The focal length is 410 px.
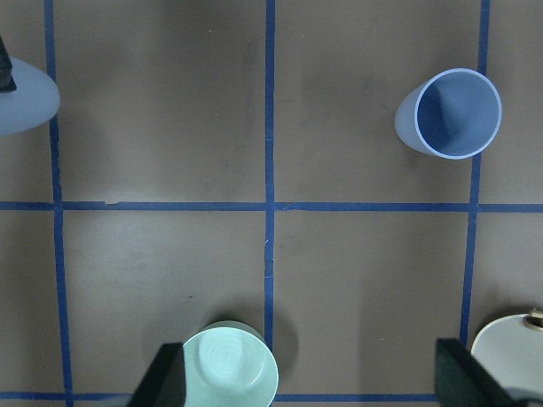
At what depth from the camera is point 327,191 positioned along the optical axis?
47.5 centimetres

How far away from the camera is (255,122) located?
465 mm

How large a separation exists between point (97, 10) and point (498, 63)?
0.446 metres

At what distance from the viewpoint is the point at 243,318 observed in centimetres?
49.6

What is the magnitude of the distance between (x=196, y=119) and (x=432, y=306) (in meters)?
0.354

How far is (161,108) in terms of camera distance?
463 mm

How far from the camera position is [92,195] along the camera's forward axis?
477 mm

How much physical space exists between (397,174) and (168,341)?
0.336 m

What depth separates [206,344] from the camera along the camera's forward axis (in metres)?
0.499

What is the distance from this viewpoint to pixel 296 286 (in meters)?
0.490

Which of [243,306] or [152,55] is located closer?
[152,55]

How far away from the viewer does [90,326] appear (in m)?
0.498

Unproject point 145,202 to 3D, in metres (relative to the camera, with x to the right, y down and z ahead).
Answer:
(-0.146, -0.001, 0.478)

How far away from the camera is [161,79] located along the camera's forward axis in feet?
1.505

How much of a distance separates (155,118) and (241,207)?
0.458 feet

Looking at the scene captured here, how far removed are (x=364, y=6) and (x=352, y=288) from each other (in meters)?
0.319

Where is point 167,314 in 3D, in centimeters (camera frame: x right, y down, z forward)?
(-12.4, 13.3, 49.5)

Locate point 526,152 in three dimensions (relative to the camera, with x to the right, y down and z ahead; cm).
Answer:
(29.2, -5.9, 46.7)

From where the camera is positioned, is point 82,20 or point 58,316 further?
point 58,316

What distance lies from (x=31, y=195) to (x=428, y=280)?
1.551 ft

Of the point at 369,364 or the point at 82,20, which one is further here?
the point at 369,364
